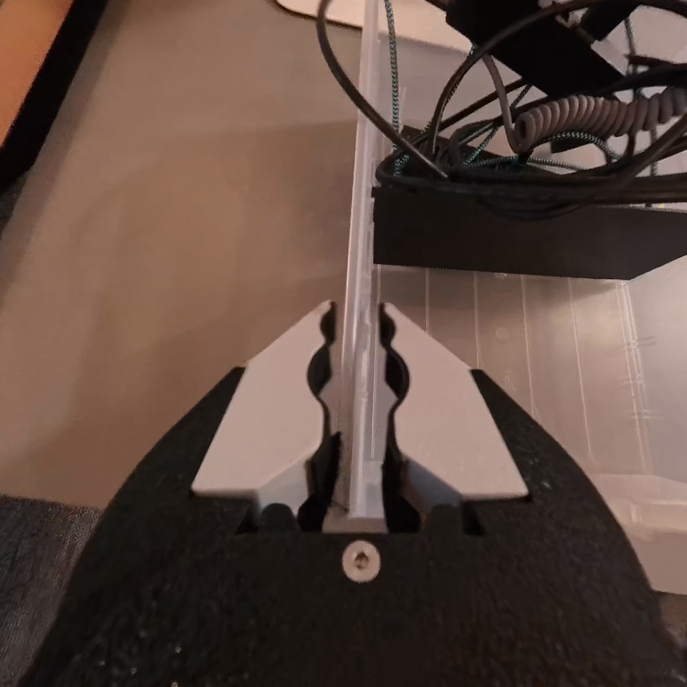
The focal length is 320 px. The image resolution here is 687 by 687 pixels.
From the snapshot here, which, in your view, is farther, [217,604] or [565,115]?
[565,115]

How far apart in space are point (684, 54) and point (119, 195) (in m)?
0.496

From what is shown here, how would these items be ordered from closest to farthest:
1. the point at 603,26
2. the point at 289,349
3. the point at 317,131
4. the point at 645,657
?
the point at 645,657 < the point at 289,349 < the point at 603,26 < the point at 317,131

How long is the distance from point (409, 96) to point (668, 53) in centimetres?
24.6

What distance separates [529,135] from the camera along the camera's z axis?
167 millimetres

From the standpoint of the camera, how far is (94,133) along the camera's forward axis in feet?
0.831

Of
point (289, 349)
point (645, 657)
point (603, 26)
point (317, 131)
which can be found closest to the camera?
point (645, 657)

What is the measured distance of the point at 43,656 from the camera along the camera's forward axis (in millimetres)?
47

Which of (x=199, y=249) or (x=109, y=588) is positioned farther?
(x=199, y=249)

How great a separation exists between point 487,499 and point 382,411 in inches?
5.51

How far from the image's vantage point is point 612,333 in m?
0.216

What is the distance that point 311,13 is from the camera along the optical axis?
276 mm

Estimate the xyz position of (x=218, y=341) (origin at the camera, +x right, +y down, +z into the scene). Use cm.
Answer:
(-8.2, -0.2, 21.7)

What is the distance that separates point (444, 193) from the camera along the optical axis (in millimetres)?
148

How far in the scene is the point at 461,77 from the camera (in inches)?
6.52

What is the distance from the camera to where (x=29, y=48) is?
0.234 m

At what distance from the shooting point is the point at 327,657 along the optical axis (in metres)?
0.042

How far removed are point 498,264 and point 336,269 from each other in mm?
110

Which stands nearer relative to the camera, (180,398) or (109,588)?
(109,588)

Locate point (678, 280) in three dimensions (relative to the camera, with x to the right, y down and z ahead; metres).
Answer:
(0.247, -0.047, 0.224)

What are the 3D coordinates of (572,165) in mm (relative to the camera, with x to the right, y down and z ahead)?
(175, -136, 234)

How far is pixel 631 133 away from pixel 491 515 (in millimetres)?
218

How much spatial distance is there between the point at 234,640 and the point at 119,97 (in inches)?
14.14
